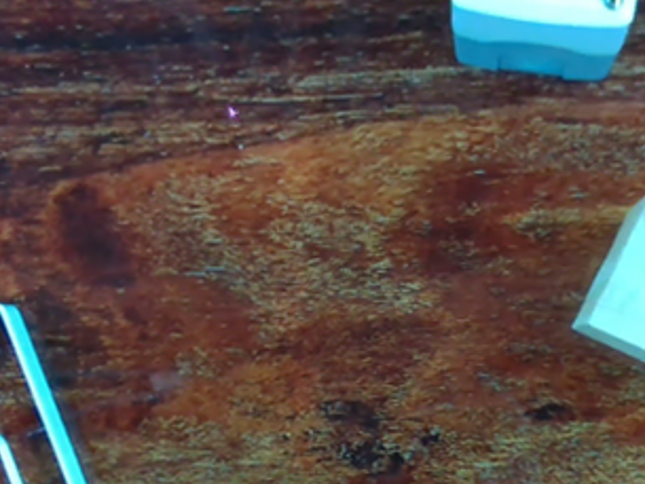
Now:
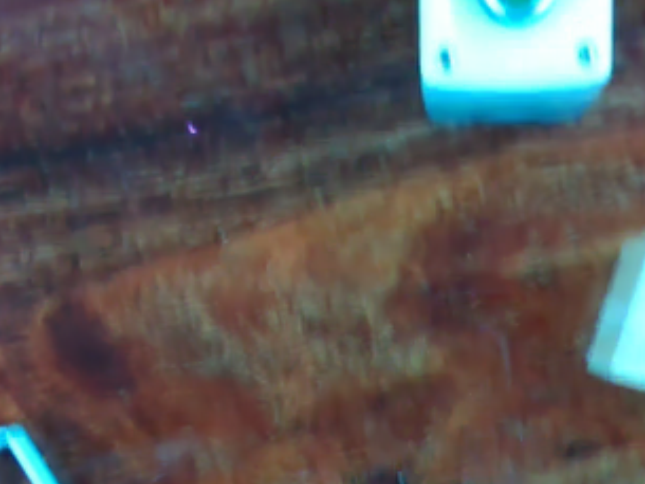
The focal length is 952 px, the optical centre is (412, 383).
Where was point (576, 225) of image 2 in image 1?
[581, 183]
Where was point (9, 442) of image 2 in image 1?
[2, 317]
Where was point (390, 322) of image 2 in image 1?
[387, 255]
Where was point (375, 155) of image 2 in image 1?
[399, 86]
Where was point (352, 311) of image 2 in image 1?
[352, 239]
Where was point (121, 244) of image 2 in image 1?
[143, 134]
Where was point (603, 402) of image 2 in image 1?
[583, 369]
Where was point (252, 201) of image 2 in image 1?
[274, 112]
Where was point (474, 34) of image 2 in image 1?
out of view
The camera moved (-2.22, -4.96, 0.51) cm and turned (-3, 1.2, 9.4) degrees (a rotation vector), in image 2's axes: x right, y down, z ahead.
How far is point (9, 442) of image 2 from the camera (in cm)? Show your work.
Match in image 1: (2, 317)
Lens distortion: small
Corrected for the turn = (2, 317) rotated by (3, -1.2, -9.4) degrees = (-33, 337)
Disparity in y = 337 - 442 = -105 px
Pixels from centre = 337 - 383 = -46 px
Depth = (focal length · move down - pixels from centre · move ahead) / disparity = (952 · (-4.96) - (-46) · 0.51) / (-105) = (-4721.92 - (-23.46)) / (-105) = -4698.46 / (-105) = 44.7 cm
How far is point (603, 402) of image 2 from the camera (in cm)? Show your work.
Match in image 1: (583, 369)
Lens distortion: small
Corrected for the turn = (583, 369) rotated by (3, -1.2, -9.4) degrees = (554, 293)
Disparity in y = 293 - 402 = -109 px
Pixels from centre = 293 - 383 = -90 px
Depth = (focal length · move down - pixels from centre · move ahead) / disparity = (952 · (-4.96) - (-90) · 0.51) / (-109) = (-4721.92 - (-45.9)) / (-109) = -4676.02 / (-109) = 42.9 cm
